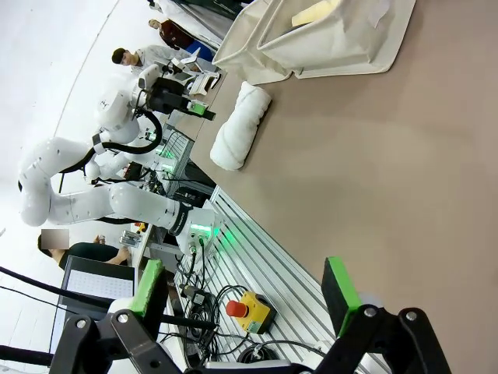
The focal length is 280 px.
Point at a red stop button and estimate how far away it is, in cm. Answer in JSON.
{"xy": [237, 309], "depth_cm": 60.2}
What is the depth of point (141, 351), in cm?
7.5
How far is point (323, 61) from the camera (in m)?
0.45
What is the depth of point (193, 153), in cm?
109.4
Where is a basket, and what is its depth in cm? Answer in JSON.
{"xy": [334, 54], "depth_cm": 40.2}
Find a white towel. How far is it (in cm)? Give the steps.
Location: (240, 125)
Edge pixels: (222, 167), (257, 87)
Size in the image = √((257 - 222)² + (167 - 87)²) = 87 px
Physical size ≈ 20.8 cm
Depth = focal length × physical size / size in the image = 280 × 20.8 / 87 = 66.9 cm
